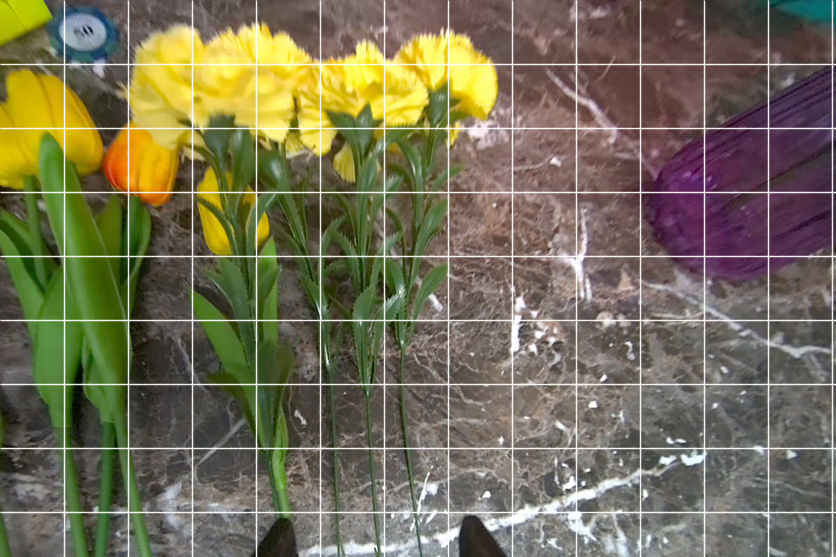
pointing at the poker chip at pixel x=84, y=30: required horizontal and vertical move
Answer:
left by 0.19 metres and up by 0.14 metres
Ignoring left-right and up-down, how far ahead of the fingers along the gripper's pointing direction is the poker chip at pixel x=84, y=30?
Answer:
approximately 0.23 metres
